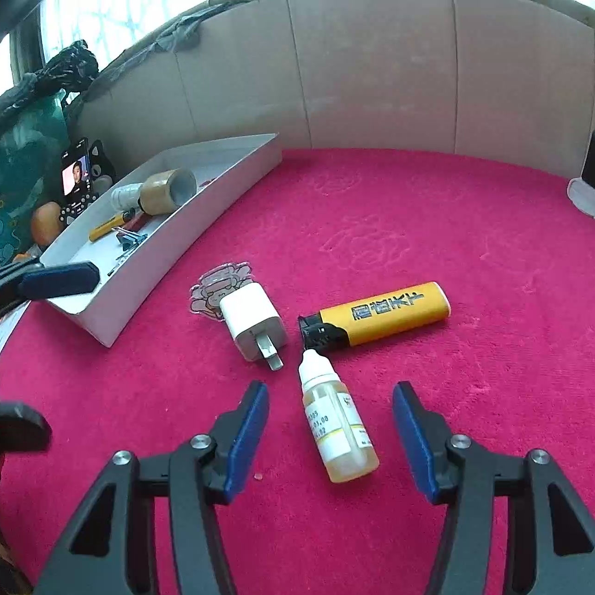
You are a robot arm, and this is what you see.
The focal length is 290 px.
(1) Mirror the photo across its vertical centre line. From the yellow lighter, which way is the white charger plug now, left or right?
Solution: right
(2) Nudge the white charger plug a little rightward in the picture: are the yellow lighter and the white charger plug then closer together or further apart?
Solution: closer together
